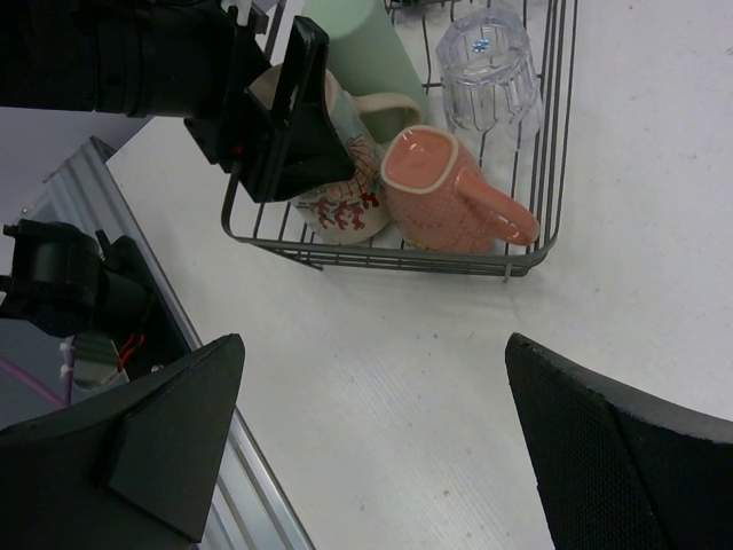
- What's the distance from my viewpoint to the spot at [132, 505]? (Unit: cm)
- 8.3 centimetres
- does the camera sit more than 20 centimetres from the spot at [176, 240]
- yep
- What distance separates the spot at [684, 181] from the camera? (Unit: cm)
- 35.5 centimetres
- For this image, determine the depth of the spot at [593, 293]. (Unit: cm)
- 35.3 centimetres
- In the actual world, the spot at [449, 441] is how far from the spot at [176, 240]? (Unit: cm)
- 37.4 centimetres
